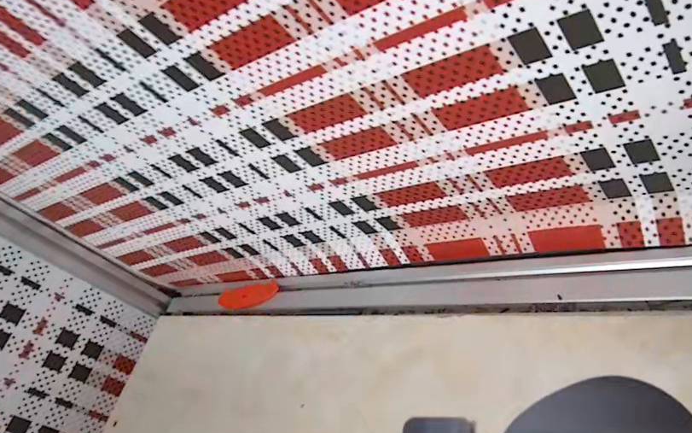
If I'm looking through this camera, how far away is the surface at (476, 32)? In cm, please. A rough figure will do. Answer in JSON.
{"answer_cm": 32}
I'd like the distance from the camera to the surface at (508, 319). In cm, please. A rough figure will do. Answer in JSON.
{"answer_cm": 43}
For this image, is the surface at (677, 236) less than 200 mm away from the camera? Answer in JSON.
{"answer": false}
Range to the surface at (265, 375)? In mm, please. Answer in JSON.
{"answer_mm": 608}
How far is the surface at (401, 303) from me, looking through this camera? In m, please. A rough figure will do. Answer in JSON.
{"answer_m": 0.55}
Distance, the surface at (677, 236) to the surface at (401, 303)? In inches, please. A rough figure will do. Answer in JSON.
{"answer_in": 10}
